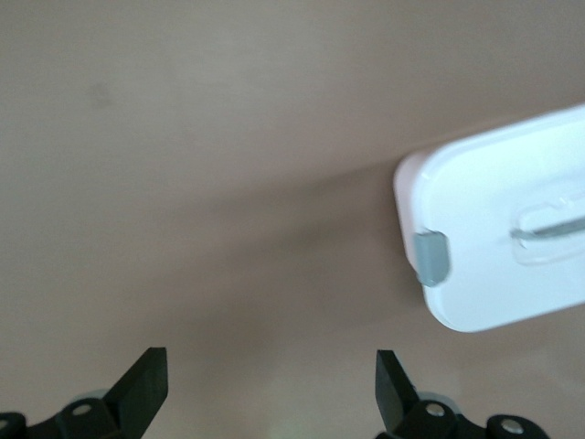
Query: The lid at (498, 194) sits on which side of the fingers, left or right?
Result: right
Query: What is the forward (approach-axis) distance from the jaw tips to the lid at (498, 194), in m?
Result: 0.23
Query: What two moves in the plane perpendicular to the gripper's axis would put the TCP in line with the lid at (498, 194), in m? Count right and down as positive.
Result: [0.23, -0.07]
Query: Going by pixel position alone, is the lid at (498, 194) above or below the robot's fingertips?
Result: above
